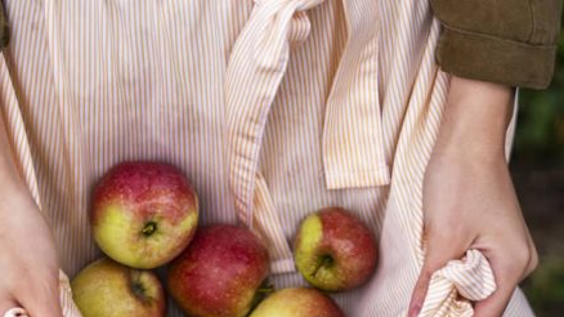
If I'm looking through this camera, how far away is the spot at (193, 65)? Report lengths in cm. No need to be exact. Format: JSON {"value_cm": 82}
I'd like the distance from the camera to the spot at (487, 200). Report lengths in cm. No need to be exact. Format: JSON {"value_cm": 82}
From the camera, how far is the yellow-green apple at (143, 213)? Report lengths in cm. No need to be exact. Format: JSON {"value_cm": 83}
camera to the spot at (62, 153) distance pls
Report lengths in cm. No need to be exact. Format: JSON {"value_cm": 84}
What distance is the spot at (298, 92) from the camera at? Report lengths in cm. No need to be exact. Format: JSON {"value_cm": 85}
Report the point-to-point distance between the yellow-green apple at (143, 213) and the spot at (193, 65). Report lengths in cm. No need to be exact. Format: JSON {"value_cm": 9}
